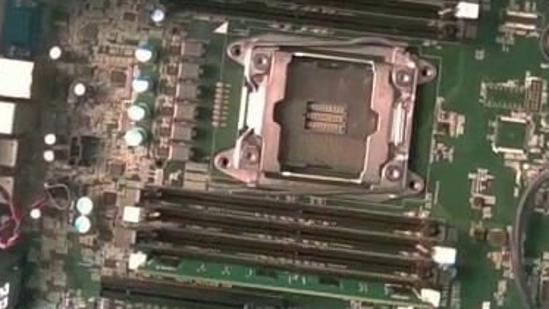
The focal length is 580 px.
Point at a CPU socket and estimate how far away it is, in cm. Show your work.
Pixel: (325, 109)
Edges: (321, 190), (328, 42)
Span in pixels = sqrt((328 - 321)^2 + (190 - 42)^2) = 148 px
True span: about 7.4 cm
Distance from the camera = focal length * true span / span in pixels = 580 * 7.4 / 148 = 29.0 cm
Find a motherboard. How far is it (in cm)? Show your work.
Pixel: (295, 119)
Edges: (0, 165), (536, 172)
Span in pixels = sqrt((536 - 0)^2 + (172 - 165)^2) = 536 px
True span: about 26.4 cm
Distance from the camera = focal length * true span / span in pixels = 580 * 26.4 / 536 = 28.6 cm
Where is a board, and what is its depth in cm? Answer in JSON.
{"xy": [505, 109], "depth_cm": 28.7}
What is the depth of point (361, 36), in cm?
28.8
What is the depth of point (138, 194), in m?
0.275
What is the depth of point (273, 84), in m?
0.284
